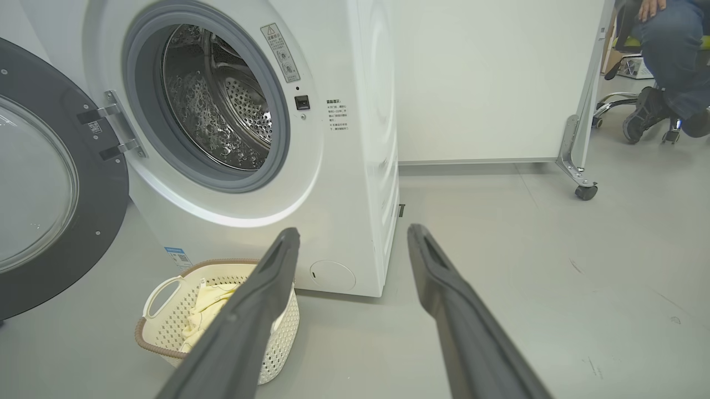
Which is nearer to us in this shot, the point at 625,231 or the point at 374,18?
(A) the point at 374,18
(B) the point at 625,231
A
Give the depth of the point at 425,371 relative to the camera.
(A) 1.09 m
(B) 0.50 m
B
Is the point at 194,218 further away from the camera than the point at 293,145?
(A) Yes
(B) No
A
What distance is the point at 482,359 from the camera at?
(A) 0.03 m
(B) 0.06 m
B
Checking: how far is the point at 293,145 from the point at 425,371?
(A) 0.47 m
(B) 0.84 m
A
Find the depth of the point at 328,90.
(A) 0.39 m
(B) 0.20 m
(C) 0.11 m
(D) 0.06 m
A
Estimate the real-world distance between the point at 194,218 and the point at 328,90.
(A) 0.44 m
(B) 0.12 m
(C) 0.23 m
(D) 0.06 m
A
